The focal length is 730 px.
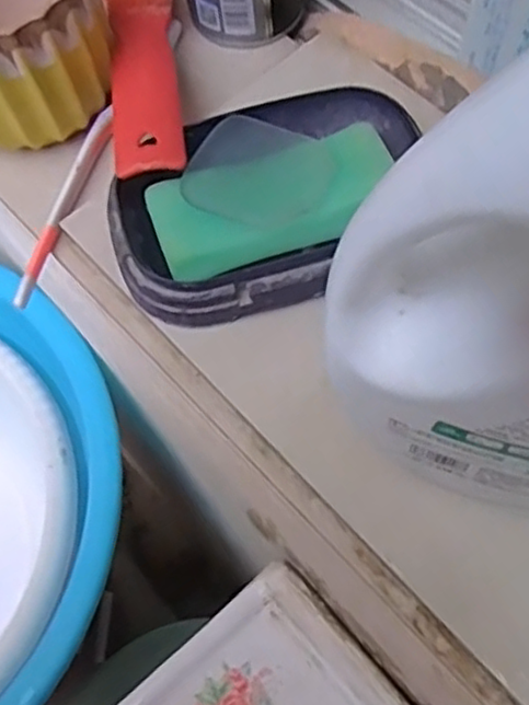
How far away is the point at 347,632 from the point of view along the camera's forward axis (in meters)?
0.448

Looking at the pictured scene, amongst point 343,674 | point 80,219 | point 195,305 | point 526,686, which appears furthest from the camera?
point 343,674

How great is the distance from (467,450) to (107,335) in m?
0.347

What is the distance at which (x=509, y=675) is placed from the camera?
254 millimetres

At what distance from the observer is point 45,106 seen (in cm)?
36.1

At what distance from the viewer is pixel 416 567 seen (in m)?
0.271

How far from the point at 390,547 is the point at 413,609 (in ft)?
0.086

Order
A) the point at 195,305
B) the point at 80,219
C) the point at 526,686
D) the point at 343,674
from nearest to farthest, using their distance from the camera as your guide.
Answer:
the point at 526,686
the point at 195,305
the point at 80,219
the point at 343,674

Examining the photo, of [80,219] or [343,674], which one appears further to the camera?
[343,674]

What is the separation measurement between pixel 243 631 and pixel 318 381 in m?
0.231

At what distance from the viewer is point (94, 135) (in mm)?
376

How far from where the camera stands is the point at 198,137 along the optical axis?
13.25 inches

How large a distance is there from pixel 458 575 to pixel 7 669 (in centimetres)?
36.9

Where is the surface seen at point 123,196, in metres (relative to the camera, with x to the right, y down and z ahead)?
(-0.065, -0.071, 0.338)

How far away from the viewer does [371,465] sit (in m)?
0.290

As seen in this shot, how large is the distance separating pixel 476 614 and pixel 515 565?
0.025 m

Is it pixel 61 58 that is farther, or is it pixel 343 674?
pixel 343 674

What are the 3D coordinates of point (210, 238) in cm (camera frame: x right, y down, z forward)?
(-2.3, -5.0, 32.0)

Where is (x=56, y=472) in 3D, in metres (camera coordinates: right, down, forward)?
(-0.166, 0.096, 0.580)

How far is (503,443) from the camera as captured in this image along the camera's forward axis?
22.2 centimetres

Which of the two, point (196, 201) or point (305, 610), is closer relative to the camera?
point (196, 201)

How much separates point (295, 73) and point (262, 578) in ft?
1.010

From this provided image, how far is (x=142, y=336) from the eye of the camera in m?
0.343
